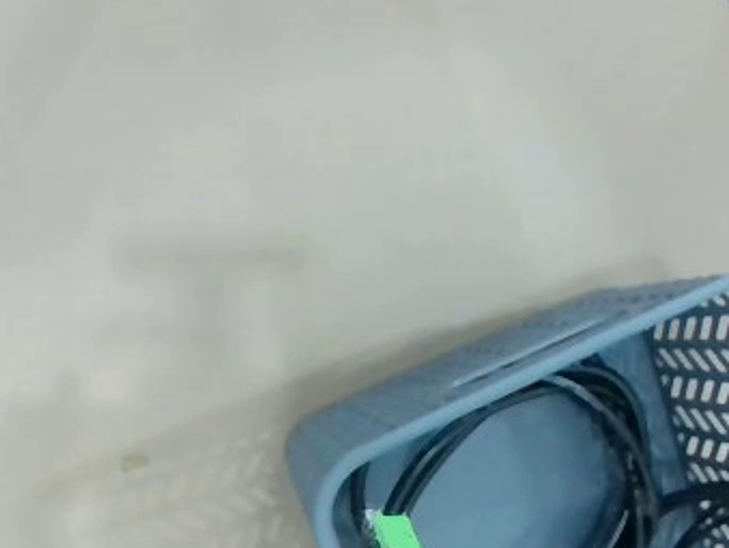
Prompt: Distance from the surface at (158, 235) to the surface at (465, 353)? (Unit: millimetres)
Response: 148

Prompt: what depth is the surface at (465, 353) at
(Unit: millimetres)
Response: 345

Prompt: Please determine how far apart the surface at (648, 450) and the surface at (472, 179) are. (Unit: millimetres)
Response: 170

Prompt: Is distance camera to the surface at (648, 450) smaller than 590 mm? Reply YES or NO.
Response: YES

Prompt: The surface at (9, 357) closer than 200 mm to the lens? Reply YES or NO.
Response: NO

